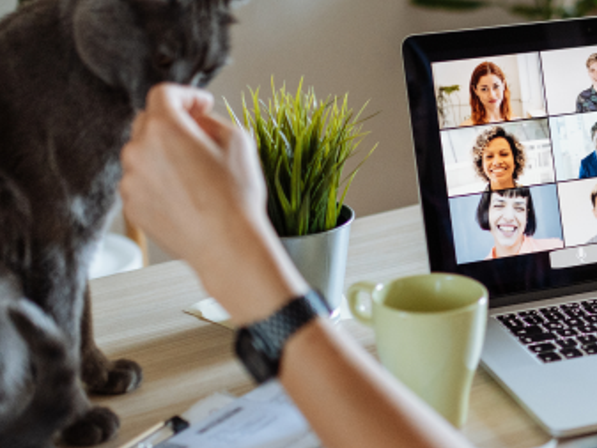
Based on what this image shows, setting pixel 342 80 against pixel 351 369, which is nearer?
pixel 351 369

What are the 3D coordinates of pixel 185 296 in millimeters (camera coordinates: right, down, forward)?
(-115, 75, 1340)

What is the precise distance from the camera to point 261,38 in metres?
2.86

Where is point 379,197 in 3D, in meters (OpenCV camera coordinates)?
(0.20, -0.07, 3.10)

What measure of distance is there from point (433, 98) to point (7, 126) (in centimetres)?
39

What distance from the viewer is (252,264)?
0.83 m

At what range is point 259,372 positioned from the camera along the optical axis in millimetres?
811

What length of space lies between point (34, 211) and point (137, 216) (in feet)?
0.57

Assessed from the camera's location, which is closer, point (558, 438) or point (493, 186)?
point (558, 438)

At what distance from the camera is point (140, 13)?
3.56 feet

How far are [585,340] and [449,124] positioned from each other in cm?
25

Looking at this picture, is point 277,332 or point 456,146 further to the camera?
point 456,146

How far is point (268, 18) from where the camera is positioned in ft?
9.39

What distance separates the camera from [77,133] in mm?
1080

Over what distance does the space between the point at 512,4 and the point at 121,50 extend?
7.05 feet

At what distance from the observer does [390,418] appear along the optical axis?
74 centimetres

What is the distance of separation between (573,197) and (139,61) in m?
0.44

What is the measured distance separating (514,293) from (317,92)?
5.93 feet

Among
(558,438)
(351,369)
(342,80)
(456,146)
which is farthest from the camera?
(342,80)

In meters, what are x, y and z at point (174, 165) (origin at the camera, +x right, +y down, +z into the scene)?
(-0.08, -0.04, 0.88)

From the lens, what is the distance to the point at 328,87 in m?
3.01

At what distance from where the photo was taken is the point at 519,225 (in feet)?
3.98

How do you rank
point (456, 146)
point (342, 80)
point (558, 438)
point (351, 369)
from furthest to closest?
1. point (342, 80)
2. point (456, 146)
3. point (558, 438)
4. point (351, 369)
